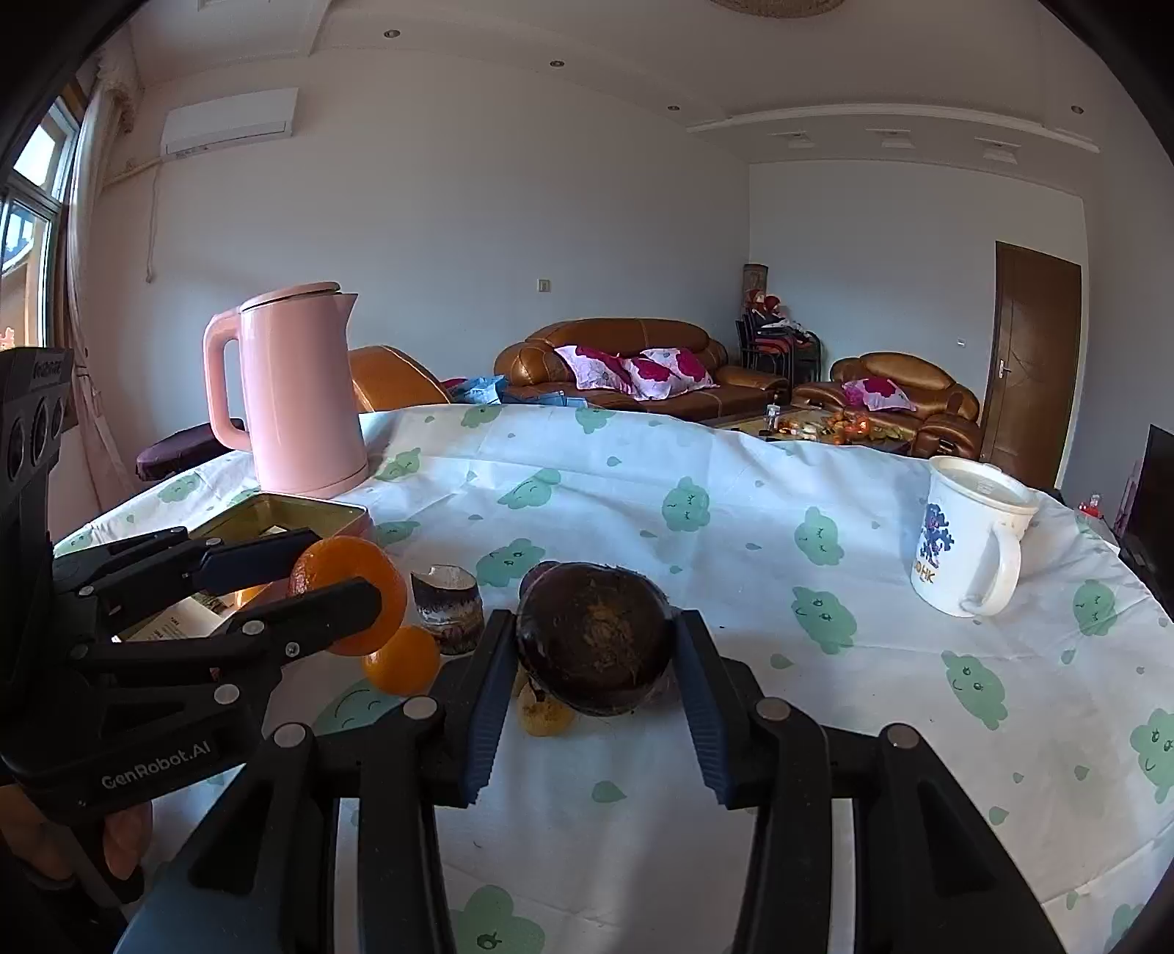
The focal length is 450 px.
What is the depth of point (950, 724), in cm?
16.2
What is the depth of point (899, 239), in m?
2.77
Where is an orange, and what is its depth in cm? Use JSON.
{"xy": [405, 664], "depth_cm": 18.7}
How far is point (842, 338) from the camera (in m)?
3.52
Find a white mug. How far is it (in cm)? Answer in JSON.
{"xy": [980, 511], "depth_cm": 21.1}
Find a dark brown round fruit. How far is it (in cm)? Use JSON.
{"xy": [593, 627], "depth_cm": 10.7}
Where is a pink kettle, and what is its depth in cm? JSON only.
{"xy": [303, 439], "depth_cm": 39.5}
